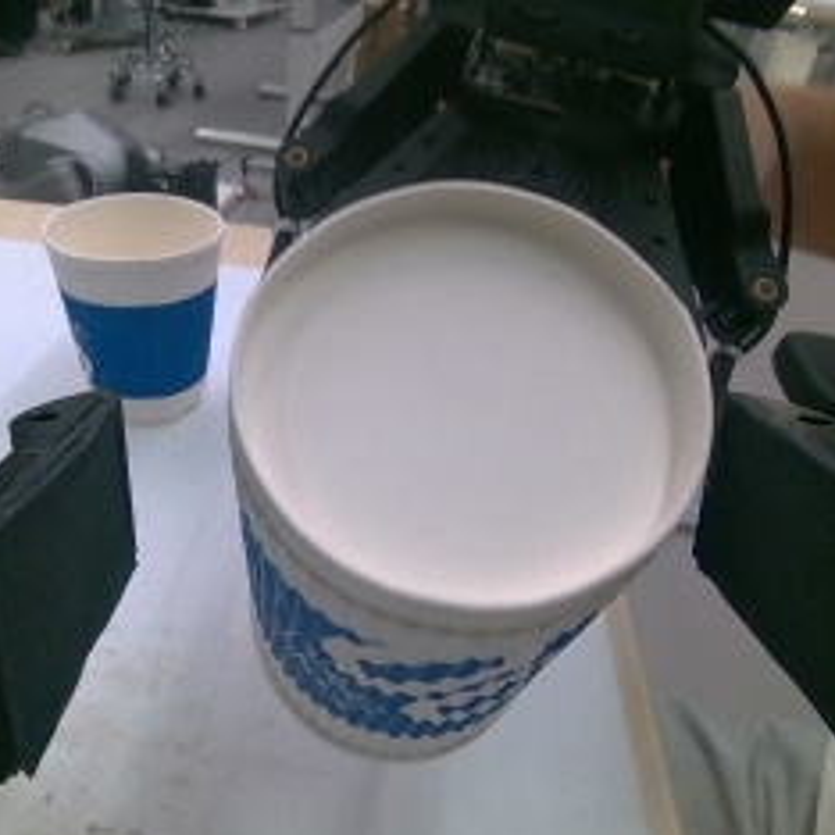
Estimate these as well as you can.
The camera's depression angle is 35°.
